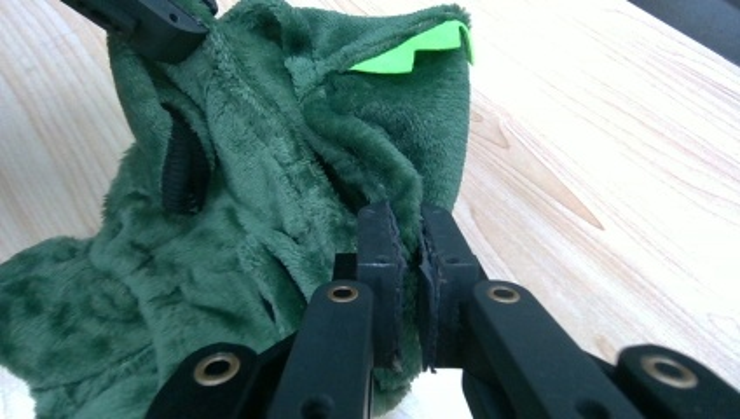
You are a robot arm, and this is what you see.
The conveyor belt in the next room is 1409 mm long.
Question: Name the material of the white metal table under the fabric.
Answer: It isn't white metal; the surface is light wood-grain.

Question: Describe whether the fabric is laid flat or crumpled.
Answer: The fabric is crumpled and bunched up.

Question: The surface at (414, 323) is how far from the camera? Tell me briefly.
Answer: The surface at (414, 323) sits about 9.3cm away.

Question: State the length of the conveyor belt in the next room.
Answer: 1409 mm

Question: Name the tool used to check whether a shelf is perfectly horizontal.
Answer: A spirit level

Question: How far is the fleece @ (264, 199) from where the picture was taken? Tell me briefly.
Answer: I'd say 13.0cm.

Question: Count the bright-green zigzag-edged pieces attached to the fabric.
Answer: One

Question: Tell me how far it is between the surface at (414, 323) and the fleece @ (264, 199). Tell me briefly.
Answer: About 6.8cm apart.

